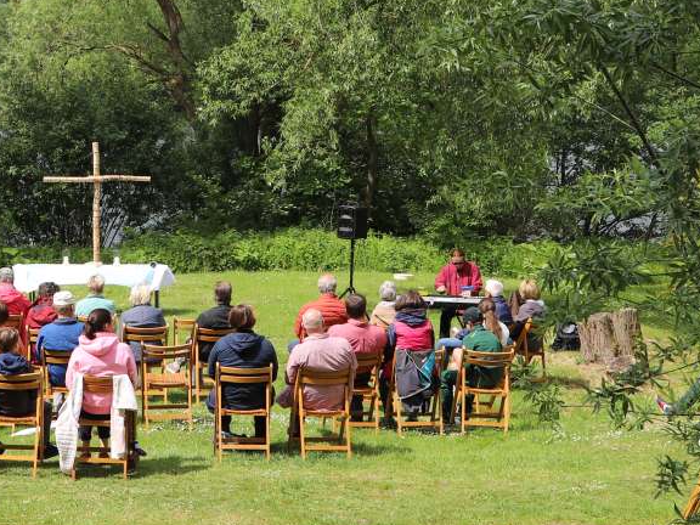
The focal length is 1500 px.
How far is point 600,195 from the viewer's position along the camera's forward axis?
5918mm

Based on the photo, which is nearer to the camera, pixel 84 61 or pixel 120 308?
pixel 120 308

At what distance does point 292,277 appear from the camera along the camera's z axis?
26515 mm

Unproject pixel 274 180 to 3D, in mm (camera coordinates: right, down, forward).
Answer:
(-1395, -1502, 27524)

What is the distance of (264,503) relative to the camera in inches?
364

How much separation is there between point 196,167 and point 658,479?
28.0 m

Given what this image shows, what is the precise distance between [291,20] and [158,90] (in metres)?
10.6

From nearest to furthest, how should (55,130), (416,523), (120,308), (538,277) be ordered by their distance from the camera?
(538,277)
(416,523)
(120,308)
(55,130)

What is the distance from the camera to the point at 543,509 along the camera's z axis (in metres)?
9.26

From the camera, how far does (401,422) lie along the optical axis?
41.2 feet

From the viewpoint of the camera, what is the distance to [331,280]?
13078mm

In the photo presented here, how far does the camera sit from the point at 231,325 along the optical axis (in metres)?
11.5

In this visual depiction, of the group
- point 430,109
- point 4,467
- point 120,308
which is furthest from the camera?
point 430,109

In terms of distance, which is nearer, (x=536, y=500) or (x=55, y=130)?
(x=536, y=500)

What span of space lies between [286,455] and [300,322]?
1117 mm

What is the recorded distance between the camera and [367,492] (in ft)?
32.0

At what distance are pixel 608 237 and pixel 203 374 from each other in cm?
709

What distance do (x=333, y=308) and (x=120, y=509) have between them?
3987 millimetres

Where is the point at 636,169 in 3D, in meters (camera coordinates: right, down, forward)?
(1.05, -0.35, 5.86)

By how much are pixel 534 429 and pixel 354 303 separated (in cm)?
201

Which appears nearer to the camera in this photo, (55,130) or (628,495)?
(628,495)

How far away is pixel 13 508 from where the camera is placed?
886 centimetres

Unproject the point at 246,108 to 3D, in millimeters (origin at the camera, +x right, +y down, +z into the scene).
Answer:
(-2073, -3076, 29947)
